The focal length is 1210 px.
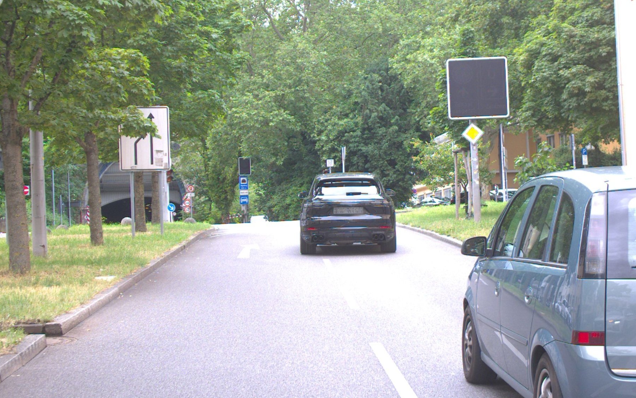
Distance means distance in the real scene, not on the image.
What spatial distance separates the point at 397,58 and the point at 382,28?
3572 millimetres

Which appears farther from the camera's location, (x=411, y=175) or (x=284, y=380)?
(x=411, y=175)

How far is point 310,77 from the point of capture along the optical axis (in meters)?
69.6

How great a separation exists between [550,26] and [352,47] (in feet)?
137

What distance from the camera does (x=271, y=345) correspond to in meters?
11.5

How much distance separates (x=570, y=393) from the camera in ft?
19.6

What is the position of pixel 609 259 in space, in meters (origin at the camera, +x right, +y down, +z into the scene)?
(1.39, 0.28, 5.73)

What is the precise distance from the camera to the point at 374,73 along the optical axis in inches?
2809

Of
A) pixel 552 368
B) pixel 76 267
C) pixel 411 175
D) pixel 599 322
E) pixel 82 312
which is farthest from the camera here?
pixel 411 175

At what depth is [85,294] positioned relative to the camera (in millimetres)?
14719

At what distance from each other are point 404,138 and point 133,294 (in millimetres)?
52009

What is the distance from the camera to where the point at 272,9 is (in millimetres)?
71253

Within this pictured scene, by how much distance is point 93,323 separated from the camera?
43.1 ft

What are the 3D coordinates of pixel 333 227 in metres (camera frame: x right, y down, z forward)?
(0.31, 0.55, 23.68)

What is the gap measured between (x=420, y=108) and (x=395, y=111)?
2.37 m

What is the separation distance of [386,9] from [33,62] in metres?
53.0

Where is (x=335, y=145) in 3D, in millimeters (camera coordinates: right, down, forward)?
(1020, -3084, 69887)

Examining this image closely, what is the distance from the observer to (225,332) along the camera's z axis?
40.4 feet

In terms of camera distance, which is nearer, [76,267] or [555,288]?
[555,288]

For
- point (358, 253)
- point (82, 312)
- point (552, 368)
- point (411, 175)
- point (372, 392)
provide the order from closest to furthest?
1. point (552, 368)
2. point (372, 392)
3. point (82, 312)
4. point (358, 253)
5. point (411, 175)

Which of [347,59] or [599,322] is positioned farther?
[347,59]

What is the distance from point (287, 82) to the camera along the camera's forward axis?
237 feet

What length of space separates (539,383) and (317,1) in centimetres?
6682
